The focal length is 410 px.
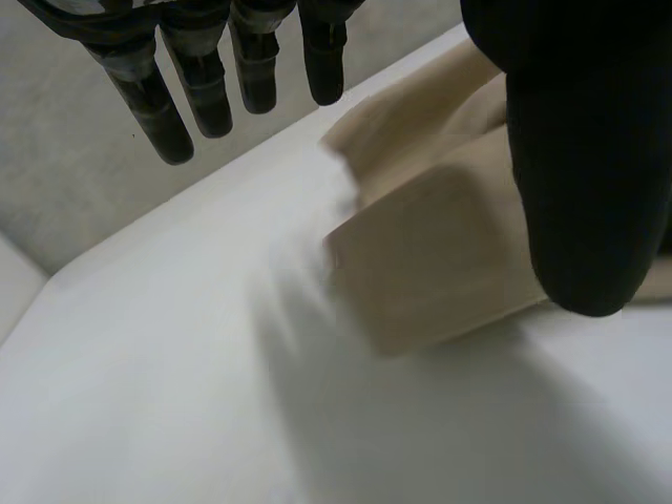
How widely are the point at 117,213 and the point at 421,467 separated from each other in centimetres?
59.8

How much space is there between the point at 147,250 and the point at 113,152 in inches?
6.99

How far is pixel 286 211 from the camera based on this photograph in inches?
17.58

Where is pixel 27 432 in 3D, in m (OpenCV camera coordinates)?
(-0.260, 0.149, 0.344)

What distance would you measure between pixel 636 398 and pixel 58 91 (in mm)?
683

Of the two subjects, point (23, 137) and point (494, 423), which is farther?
point (23, 137)

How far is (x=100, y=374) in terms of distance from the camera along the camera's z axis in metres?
0.364

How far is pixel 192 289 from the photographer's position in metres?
0.409

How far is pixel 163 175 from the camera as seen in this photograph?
0.625 m

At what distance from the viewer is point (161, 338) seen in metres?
0.367

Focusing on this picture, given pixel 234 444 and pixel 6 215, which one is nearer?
pixel 234 444

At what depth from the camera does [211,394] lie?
289 millimetres

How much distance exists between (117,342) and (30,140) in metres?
0.359

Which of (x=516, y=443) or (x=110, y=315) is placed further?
(x=110, y=315)

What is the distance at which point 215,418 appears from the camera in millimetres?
271

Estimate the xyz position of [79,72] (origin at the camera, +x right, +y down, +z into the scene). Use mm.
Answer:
(-343, -243, 543)

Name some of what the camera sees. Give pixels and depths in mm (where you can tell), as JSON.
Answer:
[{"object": "white table", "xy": [159, 368], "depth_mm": 337}, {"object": "shorts", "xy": [441, 264]}]

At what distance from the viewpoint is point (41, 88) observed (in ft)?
1.767
